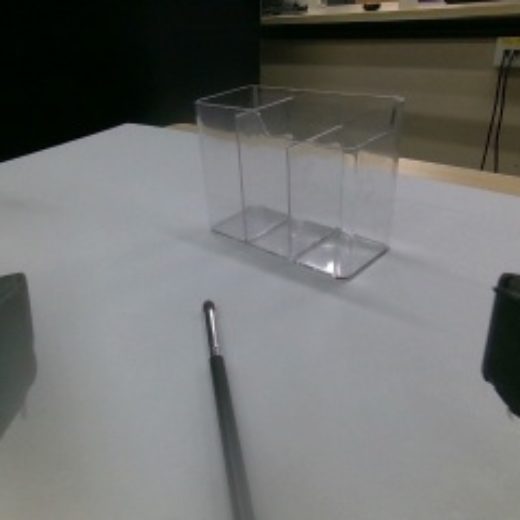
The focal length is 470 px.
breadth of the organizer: 131 mm
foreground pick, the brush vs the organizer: The brush
